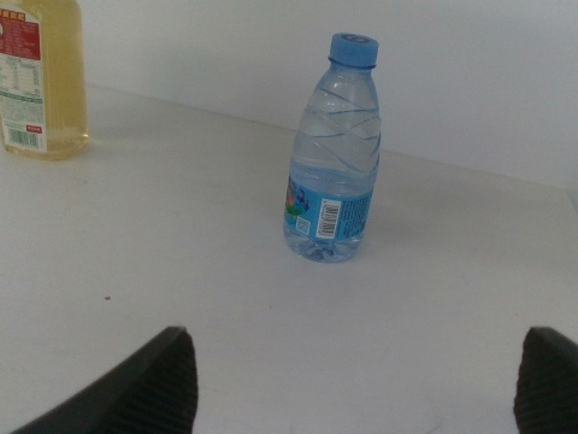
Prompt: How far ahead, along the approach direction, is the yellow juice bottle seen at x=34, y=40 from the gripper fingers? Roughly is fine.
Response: 34 centimeters

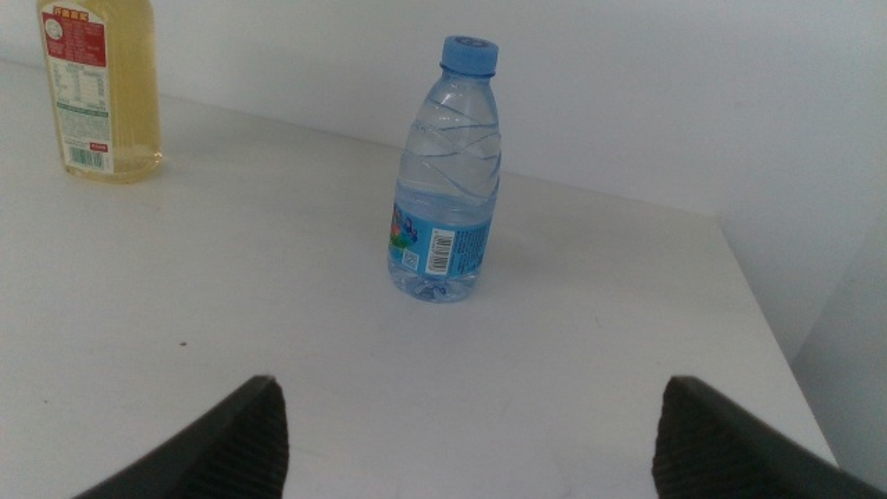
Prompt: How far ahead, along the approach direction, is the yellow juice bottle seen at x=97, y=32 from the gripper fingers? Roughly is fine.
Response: 34 centimeters

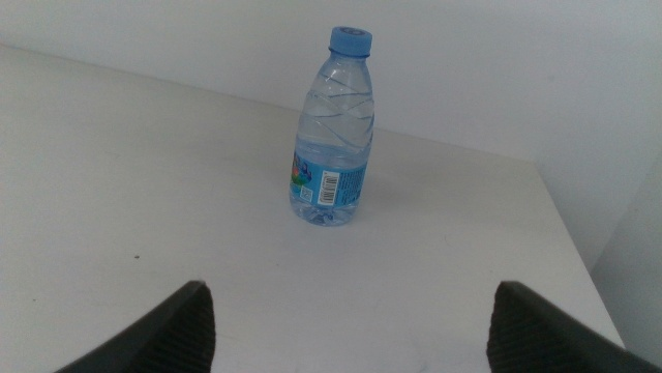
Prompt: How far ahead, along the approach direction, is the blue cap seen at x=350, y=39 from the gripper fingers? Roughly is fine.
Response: 27 centimeters

